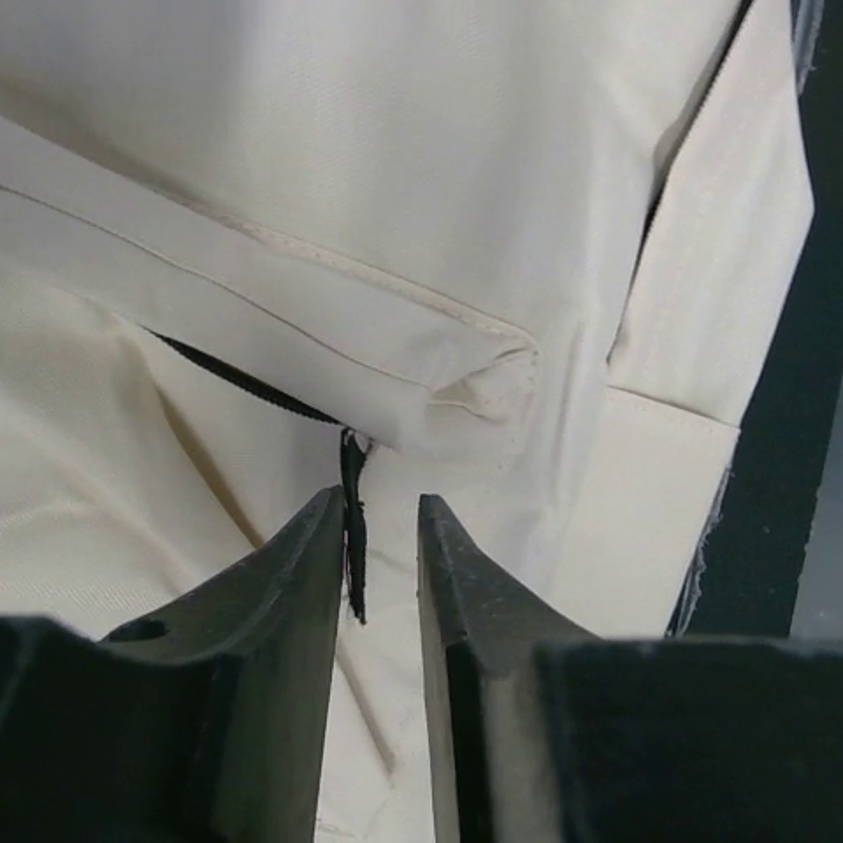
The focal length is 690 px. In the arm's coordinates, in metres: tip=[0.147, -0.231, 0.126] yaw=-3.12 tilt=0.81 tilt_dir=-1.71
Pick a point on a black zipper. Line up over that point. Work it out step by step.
Black zipper: at (353, 446)
Spot straight below the gripper: (358, 470)
Offset right in the image ≈ -0.002 m
Offset up in the image ≈ 0.008 m
Image right, in the arm's axes = (cos(yaw), sin(yaw)) = (cos(-3.12), sin(-3.12)) = (-1.000, -0.022)
Image up, in the arm's axes = (-sin(yaw), cos(yaw)) = (0.022, -1.000)
Move = offset right × image right + offset up × image up = -0.002 × (-1.000, -0.022) + 0.008 × (0.022, -1.000) = (0.002, -0.008) m
Target = tip + move = (0.147, -0.231) + (0.002, -0.008) = (0.149, -0.239) m
Distance to move = √(0.002² + (-0.008)²) = 0.008 m
Lined up before the move (within 0.02 m)? 0.008 < 0.02, so yes
